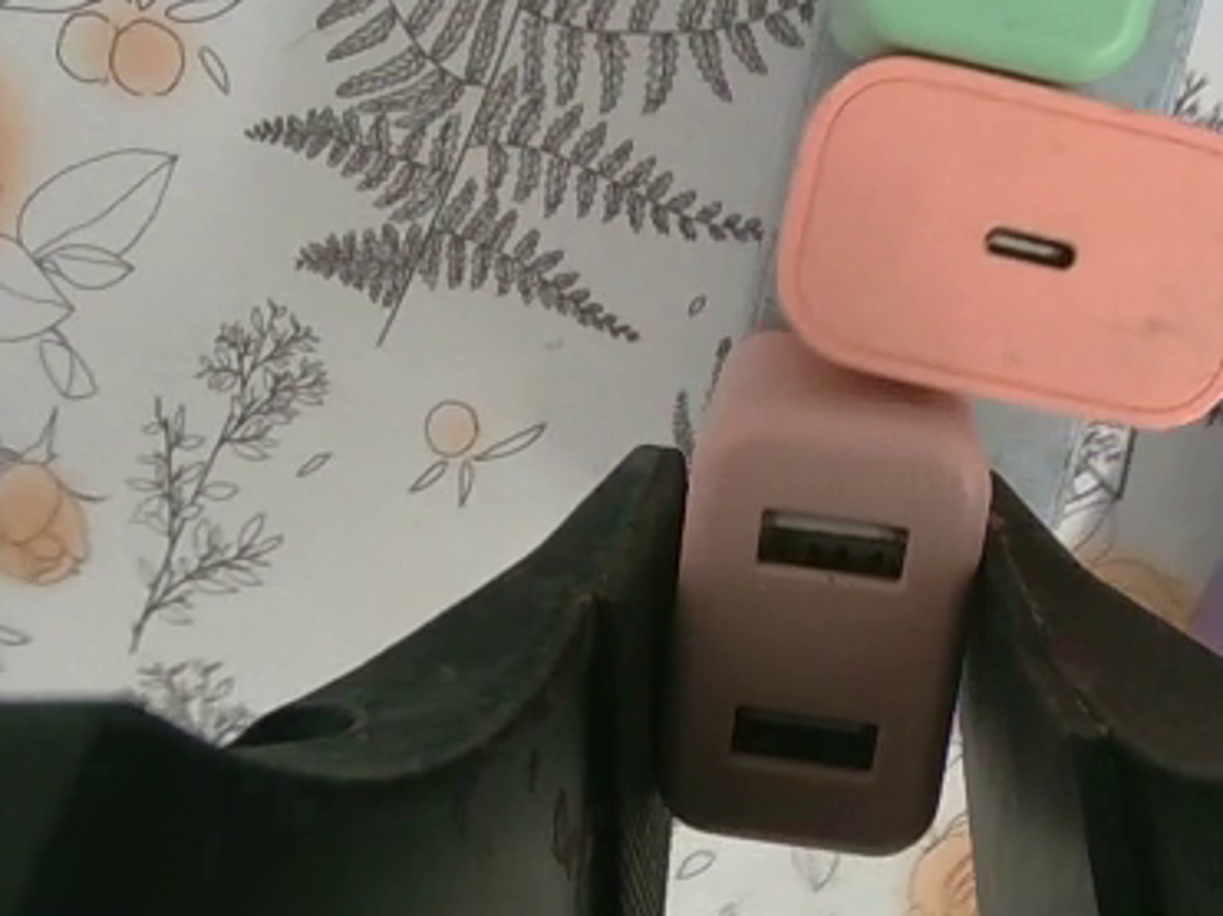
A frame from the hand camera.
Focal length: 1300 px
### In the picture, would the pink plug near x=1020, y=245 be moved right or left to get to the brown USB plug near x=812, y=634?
Left

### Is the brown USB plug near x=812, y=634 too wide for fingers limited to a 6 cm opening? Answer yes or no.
No

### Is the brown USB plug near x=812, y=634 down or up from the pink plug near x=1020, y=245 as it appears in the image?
Down

